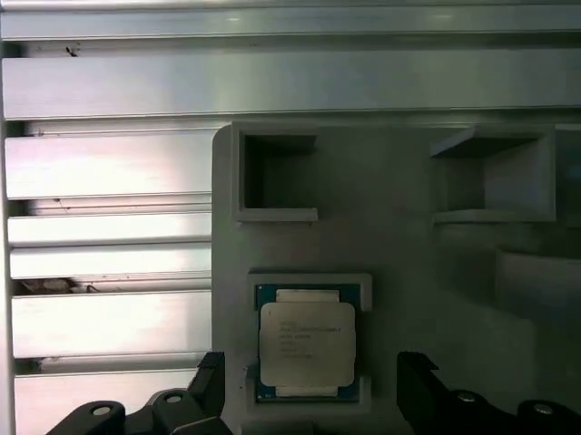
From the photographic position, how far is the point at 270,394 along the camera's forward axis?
0.16 metres

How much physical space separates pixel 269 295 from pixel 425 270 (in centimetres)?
7.8

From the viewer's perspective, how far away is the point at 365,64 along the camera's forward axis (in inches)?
7.18

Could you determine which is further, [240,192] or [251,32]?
[251,32]

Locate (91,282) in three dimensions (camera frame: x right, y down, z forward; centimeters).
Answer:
(-10.1, 3.0, 18.2)

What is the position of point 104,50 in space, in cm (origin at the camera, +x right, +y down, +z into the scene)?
(-9.4, -8.8, 18.1)

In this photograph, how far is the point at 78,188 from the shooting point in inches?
7.06

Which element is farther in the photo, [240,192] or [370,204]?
[370,204]

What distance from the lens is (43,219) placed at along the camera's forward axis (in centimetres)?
17.9

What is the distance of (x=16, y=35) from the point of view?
17.9 cm

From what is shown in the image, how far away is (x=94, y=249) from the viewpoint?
180 millimetres

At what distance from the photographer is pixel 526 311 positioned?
160 millimetres

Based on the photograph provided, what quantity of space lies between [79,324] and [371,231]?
15.4 centimetres

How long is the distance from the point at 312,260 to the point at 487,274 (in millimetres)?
87

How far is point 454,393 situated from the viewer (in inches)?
4.51

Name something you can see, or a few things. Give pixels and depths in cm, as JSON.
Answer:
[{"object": "cpu", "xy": [307, 343], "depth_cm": 16.1}, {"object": "grey tray", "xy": [408, 246], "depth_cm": 17.6}]
